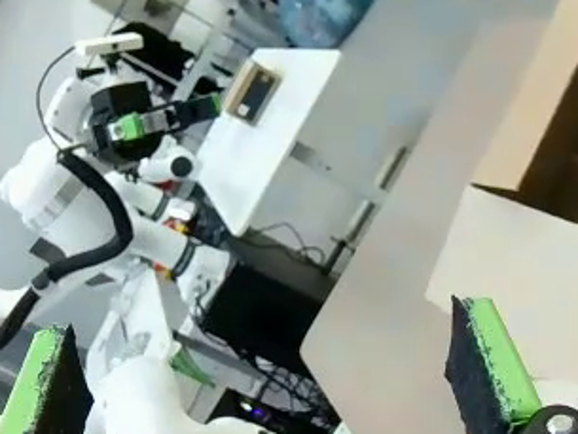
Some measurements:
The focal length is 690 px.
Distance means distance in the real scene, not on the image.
The distance from pixel [146, 391] to pixel [355, 63] is 3.37 meters.
Going straight from pixel [163, 10] to pixel [311, 29] covers 1.34 meters.
The camera sees pixel [163, 10] at a depth of 4.90 meters.
Seen from the camera, pixel [146, 391] lies at a depth of 0.88 meters.
Pixel [190, 27] has a depth from the camera of 4.96 meters.
The camera sees pixel [311, 29] at a depth of 4.18 meters.
Of pixel [323, 82] and pixel [491, 165], the one farther from the camera is pixel [323, 82].
